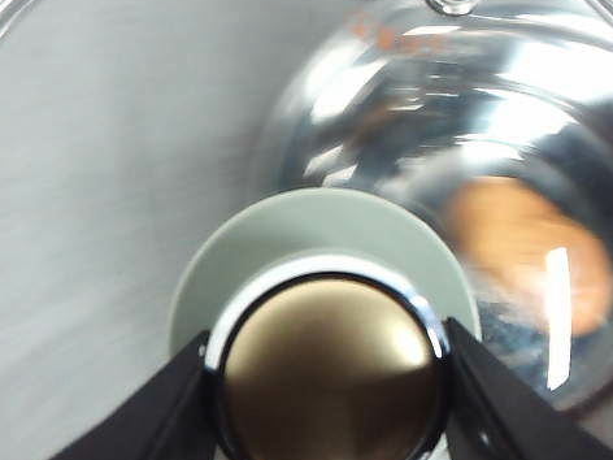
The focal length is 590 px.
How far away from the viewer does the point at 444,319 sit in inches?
4.93

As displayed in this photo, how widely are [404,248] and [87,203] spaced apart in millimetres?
336

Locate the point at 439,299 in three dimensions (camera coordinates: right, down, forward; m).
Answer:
(0.029, 0.015, 0.126)

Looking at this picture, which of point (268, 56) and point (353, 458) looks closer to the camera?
point (353, 458)

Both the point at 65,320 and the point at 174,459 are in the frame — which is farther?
the point at 65,320

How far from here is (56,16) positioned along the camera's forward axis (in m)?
0.434

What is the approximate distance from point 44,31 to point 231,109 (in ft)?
0.490

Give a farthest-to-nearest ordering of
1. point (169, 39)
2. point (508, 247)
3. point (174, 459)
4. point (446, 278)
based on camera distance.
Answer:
point (169, 39)
point (508, 247)
point (446, 278)
point (174, 459)

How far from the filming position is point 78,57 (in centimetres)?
42.8

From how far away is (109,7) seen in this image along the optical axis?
43.1cm

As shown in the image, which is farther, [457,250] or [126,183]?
[126,183]

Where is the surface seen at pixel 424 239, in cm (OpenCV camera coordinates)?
(2.6, 0.2, 12.8)

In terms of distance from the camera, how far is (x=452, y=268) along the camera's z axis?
131 millimetres

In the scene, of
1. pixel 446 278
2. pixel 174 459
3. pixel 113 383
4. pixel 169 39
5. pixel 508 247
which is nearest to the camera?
pixel 174 459

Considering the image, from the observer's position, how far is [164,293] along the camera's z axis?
40.3 centimetres

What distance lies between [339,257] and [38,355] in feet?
1.168

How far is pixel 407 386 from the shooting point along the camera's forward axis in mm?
105

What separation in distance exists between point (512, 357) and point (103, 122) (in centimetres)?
30.9

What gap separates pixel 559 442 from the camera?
0.080 m

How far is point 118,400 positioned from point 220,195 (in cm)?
14.7

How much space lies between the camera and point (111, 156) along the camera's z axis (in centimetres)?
41.7

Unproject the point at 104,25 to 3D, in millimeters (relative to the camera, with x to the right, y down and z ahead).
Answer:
(-146, -148, 430)

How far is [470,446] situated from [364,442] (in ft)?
0.059
